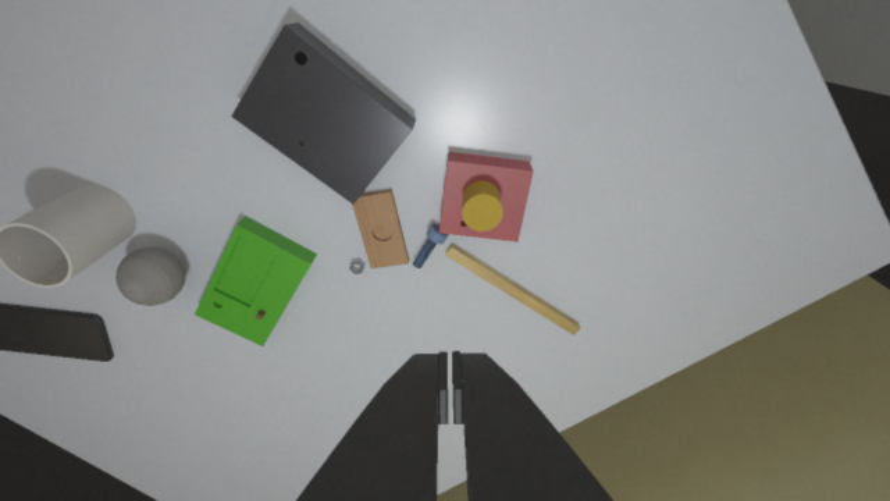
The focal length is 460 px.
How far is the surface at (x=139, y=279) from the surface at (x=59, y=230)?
Roughly 3.3 inches
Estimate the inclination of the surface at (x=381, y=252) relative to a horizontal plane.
Roughly 0°
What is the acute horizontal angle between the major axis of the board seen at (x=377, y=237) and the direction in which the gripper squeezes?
Roughly 81°
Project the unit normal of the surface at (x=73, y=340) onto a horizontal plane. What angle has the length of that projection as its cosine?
Roughly 90°
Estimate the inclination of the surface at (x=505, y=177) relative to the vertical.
Roughly 90°
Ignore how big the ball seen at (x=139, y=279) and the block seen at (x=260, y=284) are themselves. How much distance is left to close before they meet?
Roughly 0.9 inches
